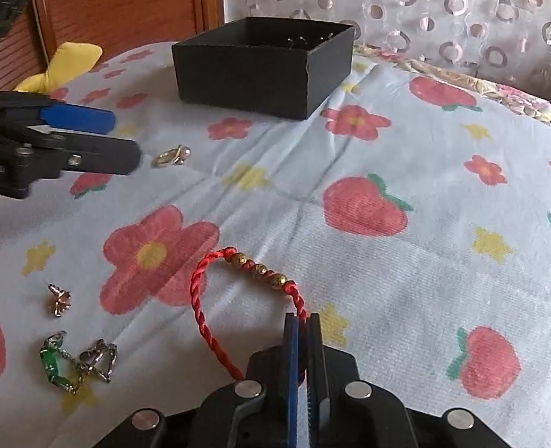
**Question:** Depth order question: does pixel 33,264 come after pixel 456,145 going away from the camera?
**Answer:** No

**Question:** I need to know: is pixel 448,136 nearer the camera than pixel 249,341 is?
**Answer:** No

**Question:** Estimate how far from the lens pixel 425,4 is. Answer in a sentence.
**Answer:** The distance between the camera and pixel 425,4 comes out to 1.457 metres.

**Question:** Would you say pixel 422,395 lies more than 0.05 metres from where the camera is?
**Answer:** Yes

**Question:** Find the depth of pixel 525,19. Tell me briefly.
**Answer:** The range from the camera to pixel 525,19 is 1.172 metres.

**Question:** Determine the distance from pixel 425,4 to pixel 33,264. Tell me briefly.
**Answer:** Going straight from pixel 425,4 to pixel 33,264 covers 2.114 metres.

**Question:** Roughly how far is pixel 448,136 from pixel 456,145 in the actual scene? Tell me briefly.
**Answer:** Pixel 448,136 and pixel 456,145 are 0.013 metres apart.

